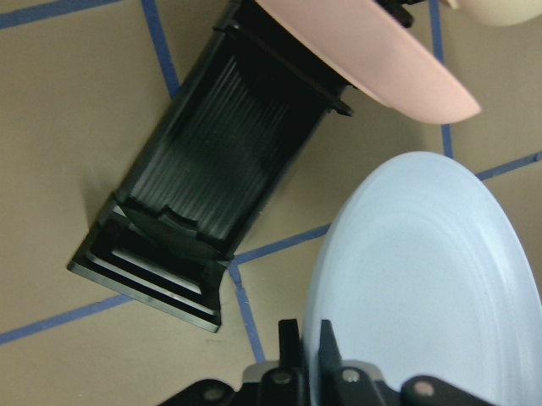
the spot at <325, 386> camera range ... 114 millimetres
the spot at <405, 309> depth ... 209 millimetres
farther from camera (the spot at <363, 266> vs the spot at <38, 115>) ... the spot at <38, 115>
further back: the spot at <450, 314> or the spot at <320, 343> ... the spot at <450, 314>
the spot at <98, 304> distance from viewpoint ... 346 millimetres
